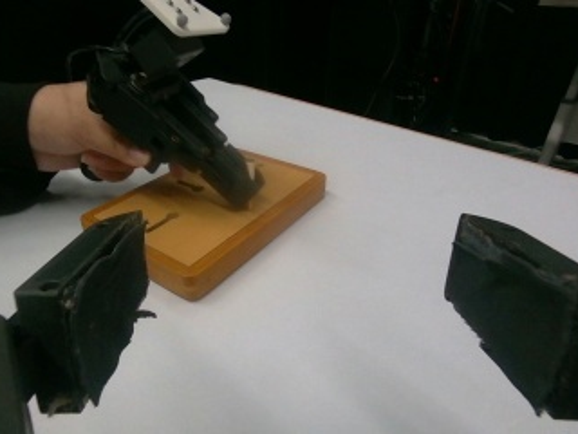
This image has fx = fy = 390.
### Camera-to-pixel column 208, row 194 range? I need it in cm. Digits only.
31.7

### Out of pixel column 228, row 232 and pixel column 208, row 391, which one is the farther away?
pixel column 228, row 232

### what's the real distance pixel column 537, row 93 to the board at column 237, row 245
I need it in cm. Digits only.
186.5

